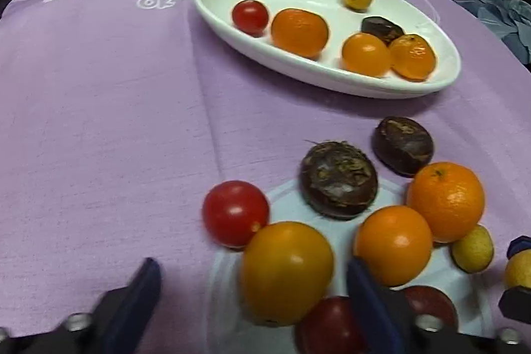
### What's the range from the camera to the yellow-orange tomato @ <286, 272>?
About 0.105 metres from the camera.

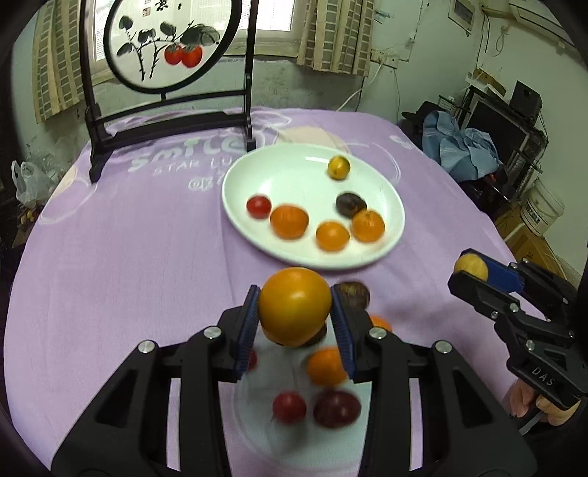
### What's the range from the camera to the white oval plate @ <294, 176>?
About 0.354 metres from the camera.

